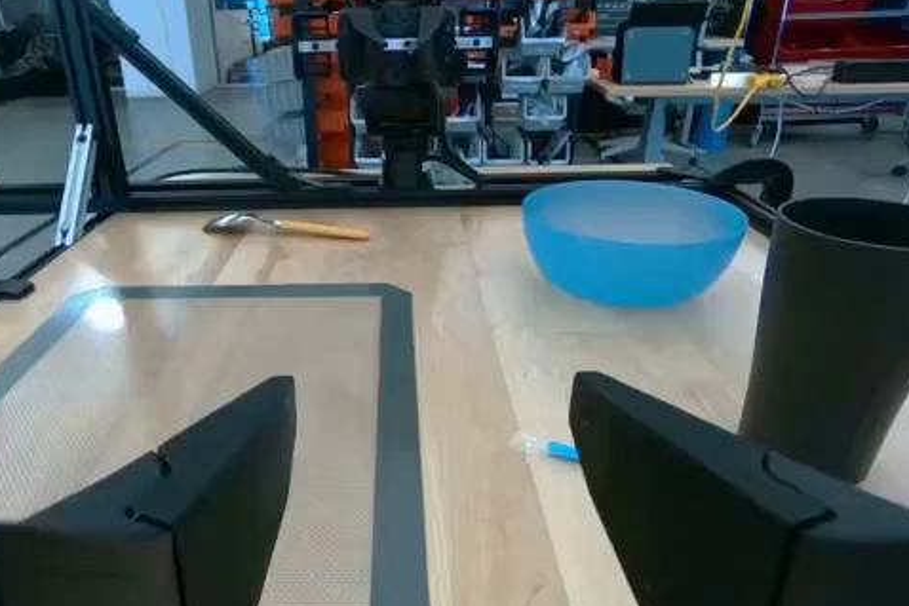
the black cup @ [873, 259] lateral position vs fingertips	Right 8 inches
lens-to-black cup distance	10 inches
